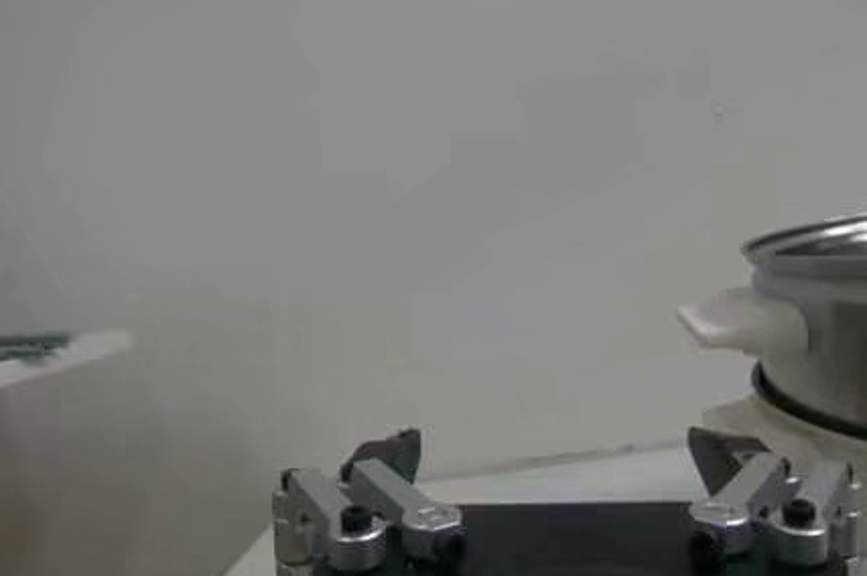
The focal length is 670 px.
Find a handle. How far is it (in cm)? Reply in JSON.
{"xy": [748, 323], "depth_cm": 29.5}
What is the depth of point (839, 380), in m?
0.272
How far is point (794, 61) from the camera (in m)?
0.633
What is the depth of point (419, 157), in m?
0.660
